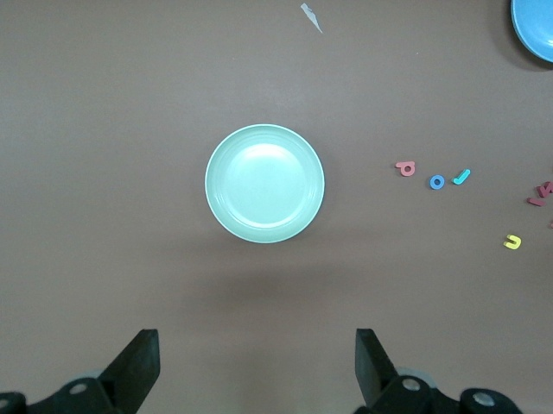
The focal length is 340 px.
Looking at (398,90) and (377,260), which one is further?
(377,260)

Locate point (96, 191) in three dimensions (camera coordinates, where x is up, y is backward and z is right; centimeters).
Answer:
(3.3, -57.7, -31.7)

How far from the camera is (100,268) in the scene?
23.57 inches

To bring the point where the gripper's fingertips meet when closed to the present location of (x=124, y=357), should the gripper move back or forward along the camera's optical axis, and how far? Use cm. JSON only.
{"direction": "back", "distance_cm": 4.1}

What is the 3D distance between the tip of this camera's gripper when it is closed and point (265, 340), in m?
0.493

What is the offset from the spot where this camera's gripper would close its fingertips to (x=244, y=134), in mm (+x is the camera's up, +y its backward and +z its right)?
(188, -386, -47)

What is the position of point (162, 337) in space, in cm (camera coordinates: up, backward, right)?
(-23.7, -62.0, -21.8)

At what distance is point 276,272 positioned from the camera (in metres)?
0.603

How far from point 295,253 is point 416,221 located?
0.733 feet

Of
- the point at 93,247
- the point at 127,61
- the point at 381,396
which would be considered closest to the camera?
the point at 381,396

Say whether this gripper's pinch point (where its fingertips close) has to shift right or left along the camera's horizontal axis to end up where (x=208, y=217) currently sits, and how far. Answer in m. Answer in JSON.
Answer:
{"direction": "left", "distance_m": 0.113}

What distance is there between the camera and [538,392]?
646 millimetres

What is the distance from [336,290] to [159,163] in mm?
385

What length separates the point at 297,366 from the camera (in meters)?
0.632

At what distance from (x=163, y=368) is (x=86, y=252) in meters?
0.260

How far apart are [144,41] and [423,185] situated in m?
0.527

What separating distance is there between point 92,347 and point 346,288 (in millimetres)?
488

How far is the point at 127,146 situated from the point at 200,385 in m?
0.464

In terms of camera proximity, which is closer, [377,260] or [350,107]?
[350,107]

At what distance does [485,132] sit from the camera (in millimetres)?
570

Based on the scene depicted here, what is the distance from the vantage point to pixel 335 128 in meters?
0.567

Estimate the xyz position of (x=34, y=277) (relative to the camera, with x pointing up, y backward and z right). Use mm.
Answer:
(-120, -600, -443)

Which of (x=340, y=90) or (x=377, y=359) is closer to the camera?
(x=377, y=359)

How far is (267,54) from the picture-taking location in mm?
547

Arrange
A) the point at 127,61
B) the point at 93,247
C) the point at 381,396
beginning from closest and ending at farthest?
the point at 381,396
the point at 127,61
the point at 93,247

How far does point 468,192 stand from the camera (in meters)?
0.585

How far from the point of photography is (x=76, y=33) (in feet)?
1.763
